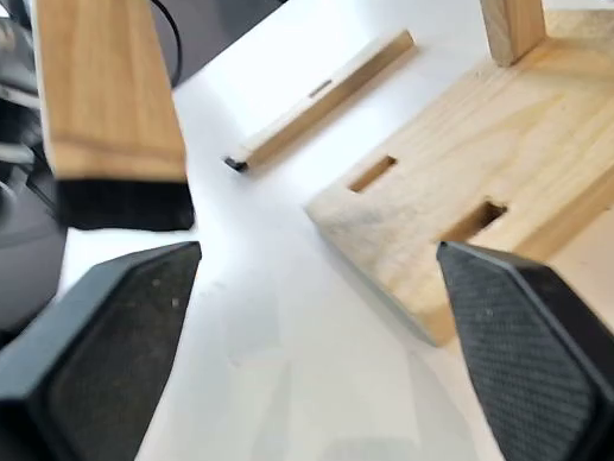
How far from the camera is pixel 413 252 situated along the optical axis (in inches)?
7.21

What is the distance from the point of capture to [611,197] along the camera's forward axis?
0.169 meters

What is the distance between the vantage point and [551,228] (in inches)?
6.38

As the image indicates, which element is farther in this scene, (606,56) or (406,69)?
(406,69)

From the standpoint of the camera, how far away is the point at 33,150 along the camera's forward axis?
1.148ft

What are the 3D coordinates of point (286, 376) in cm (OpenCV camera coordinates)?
(-1.1, 8.0, 19.6)

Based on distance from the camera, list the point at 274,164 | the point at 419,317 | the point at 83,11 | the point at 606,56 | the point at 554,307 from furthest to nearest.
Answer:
the point at 274,164
the point at 606,56
the point at 419,317
the point at 83,11
the point at 554,307

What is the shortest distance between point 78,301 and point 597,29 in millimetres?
311

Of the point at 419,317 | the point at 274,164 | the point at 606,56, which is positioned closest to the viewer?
the point at 419,317

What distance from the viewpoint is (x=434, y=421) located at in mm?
150

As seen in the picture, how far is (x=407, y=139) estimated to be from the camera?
247mm

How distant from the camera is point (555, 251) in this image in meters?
0.168

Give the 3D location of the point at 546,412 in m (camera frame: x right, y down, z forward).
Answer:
(0.039, 0.030, 0.058)

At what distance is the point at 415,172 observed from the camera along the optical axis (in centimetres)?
22.2

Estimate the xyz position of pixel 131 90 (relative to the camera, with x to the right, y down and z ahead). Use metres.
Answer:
(-0.056, -0.044, 0.117)

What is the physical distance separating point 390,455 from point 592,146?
17.1 centimetres

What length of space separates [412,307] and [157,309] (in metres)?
0.119

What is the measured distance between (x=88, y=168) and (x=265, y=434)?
0.147 meters

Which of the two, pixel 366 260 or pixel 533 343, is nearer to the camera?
pixel 533 343

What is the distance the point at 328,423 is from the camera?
16.9 cm

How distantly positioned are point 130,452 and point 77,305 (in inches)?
1.18

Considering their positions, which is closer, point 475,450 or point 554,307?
point 554,307

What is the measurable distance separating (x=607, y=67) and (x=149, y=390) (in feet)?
0.890
